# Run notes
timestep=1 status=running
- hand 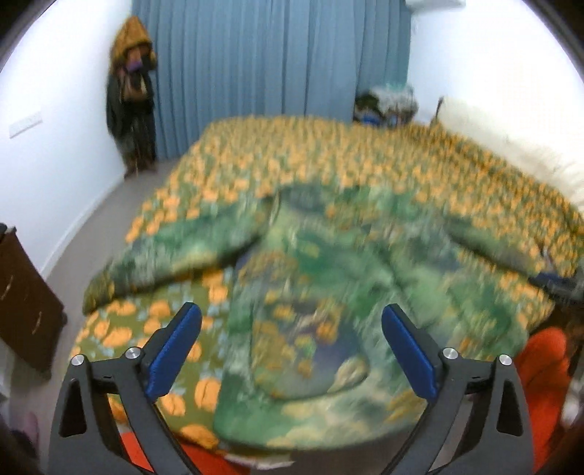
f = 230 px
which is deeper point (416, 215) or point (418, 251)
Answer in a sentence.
Point (416, 215), it's more distant.
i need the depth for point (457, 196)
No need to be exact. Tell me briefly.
Depth: 757mm.
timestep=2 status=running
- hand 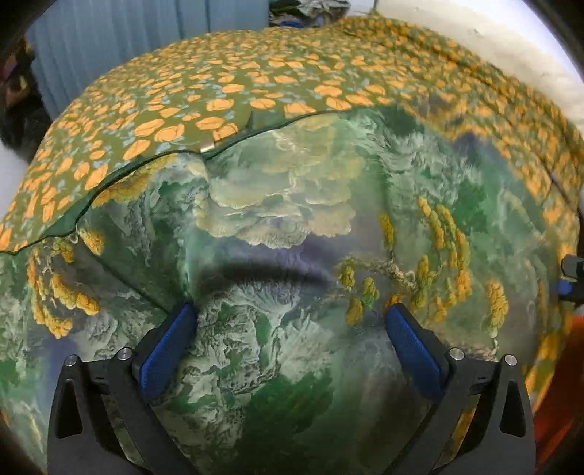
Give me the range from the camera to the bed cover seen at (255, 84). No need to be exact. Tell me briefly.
338mm, roughly.
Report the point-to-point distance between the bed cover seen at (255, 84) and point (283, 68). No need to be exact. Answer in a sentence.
They're about 151mm apart.
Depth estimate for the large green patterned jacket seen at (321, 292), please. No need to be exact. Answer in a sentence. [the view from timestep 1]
It's about 330mm away.
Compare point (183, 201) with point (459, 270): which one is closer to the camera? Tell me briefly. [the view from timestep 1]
Point (459, 270), by the look of it.
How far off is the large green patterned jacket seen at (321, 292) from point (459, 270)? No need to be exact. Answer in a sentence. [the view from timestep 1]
That's roughly 304mm.
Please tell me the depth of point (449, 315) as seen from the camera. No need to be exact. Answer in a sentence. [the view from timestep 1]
Its depth is about 285mm.
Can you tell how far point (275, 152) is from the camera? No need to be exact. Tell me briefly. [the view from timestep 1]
Close to 921mm.
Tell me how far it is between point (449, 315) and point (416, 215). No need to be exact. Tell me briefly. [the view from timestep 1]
Approximately 316mm.
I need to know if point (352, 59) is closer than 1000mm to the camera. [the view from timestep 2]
yes
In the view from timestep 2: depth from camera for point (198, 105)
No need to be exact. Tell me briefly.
About 295mm.
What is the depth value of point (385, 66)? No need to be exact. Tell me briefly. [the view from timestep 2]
Roughly 526mm.
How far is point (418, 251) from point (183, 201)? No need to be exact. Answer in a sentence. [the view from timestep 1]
My estimate is 598mm.
